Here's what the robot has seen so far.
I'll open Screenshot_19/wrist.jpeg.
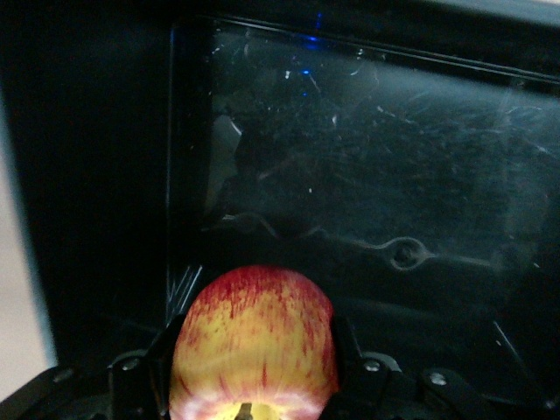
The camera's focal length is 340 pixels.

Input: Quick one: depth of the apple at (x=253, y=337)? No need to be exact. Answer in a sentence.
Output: The apple at (x=253, y=337) has a depth from the camera of 12 centimeters.
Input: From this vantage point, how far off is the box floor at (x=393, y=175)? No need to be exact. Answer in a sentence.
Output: Along the camera's viewing axis, the box floor at (x=393, y=175) is 19 centimeters out.
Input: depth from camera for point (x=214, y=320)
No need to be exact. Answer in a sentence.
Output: Point (x=214, y=320) is at a depth of 13 centimeters.
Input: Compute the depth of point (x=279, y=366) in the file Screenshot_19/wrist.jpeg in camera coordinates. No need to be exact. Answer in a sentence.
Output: Point (x=279, y=366) in the file Screenshot_19/wrist.jpeg lies at roughly 12 centimeters from the camera.
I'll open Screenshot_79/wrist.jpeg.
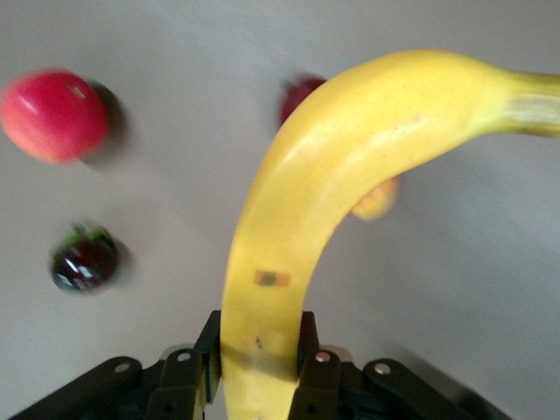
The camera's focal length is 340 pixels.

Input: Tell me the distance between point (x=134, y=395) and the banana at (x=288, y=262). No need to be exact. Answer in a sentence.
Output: The distance from point (x=134, y=395) to the banana at (x=288, y=262) is 6 centimeters.
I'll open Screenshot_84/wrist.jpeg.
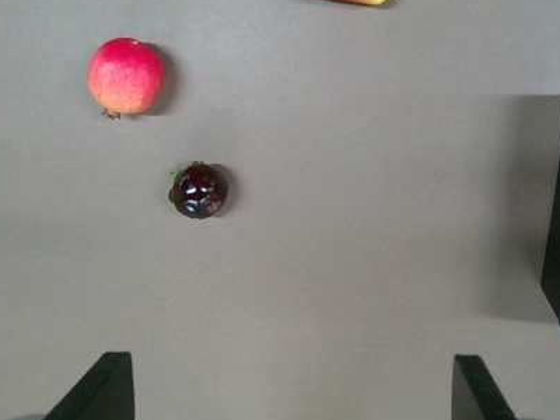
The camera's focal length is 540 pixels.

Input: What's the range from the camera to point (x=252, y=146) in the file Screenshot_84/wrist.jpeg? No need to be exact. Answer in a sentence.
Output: The distance from the camera to point (x=252, y=146) in the file Screenshot_84/wrist.jpeg is 61 centimeters.
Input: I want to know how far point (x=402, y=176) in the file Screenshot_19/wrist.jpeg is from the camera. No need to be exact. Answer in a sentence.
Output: Point (x=402, y=176) in the file Screenshot_19/wrist.jpeg appears at a camera distance of 19 centimeters.
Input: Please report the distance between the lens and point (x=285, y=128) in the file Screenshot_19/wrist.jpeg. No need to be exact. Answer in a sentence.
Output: Point (x=285, y=128) in the file Screenshot_19/wrist.jpeg appears at a camera distance of 18 centimeters.
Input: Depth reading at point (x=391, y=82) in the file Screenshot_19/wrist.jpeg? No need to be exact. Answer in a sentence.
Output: The z-distance from the camera to point (x=391, y=82) in the file Screenshot_19/wrist.jpeg is 17 centimeters.
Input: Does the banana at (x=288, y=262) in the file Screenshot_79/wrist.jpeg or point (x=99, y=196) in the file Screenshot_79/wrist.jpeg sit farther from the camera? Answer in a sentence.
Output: From the camera's viewpoint, the farther of the banana at (x=288, y=262) in the file Screenshot_79/wrist.jpeg and point (x=99, y=196) in the file Screenshot_79/wrist.jpeg is point (x=99, y=196) in the file Screenshot_79/wrist.jpeg.
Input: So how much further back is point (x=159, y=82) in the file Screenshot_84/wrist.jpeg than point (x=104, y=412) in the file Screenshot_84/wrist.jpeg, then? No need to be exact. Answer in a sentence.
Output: The depth offset of point (x=159, y=82) in the file Screenshot_84/wrist.jpeg relative to point (x=104, y=412) in the file Screenshot_84/wrist.jpeg is 44 centimeters.
